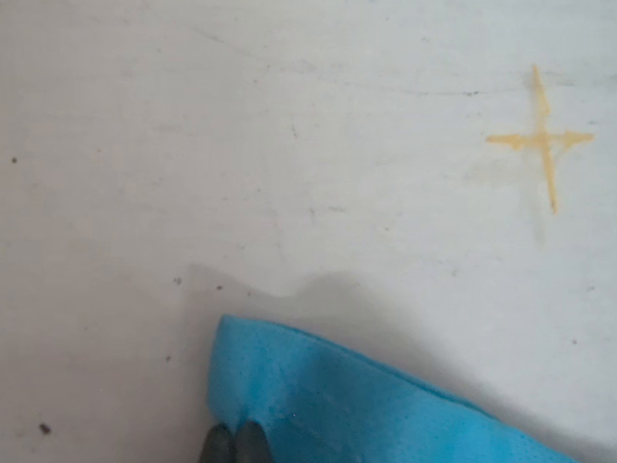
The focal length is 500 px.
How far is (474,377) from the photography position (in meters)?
0.129

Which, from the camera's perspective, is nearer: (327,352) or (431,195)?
(327,352)

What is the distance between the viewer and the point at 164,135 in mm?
100

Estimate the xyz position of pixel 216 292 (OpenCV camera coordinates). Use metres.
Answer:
(-0.020, 0.011, 0.103)

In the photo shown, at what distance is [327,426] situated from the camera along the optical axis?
0.105 metres

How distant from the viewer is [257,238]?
107mm

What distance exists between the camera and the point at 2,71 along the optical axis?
3.44 inches

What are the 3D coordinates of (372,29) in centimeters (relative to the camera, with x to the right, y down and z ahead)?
(1.5, -4.7, 12.2)

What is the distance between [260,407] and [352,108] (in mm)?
65

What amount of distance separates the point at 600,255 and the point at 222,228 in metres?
0.105

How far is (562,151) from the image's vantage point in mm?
145

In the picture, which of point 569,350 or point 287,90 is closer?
point 287,90

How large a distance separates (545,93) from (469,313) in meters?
0.061

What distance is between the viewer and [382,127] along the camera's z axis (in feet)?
0.400

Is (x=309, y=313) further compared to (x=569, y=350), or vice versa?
(x=569, y=350)

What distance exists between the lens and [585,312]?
0.474 ft

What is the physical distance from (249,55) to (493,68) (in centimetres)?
6.8

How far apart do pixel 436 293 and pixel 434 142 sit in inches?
1.35

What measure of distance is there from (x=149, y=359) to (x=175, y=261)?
1.8 cm

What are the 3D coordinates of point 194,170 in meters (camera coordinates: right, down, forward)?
(-0.025, -0.012, 0.102)

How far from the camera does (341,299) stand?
0.115 metres
